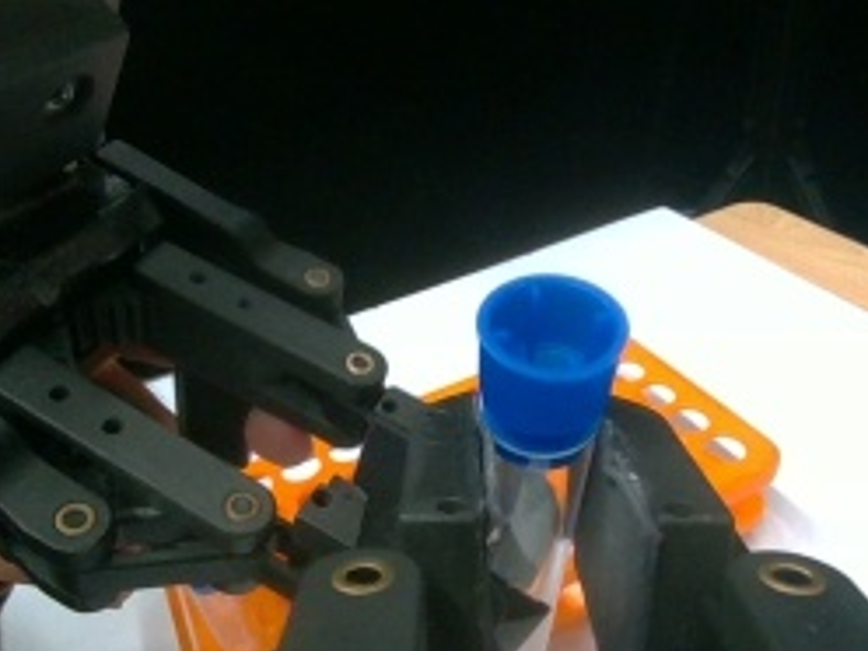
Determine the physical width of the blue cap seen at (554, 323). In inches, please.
0.5
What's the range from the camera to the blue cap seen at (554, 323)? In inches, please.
2.9
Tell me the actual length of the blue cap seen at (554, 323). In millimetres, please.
18
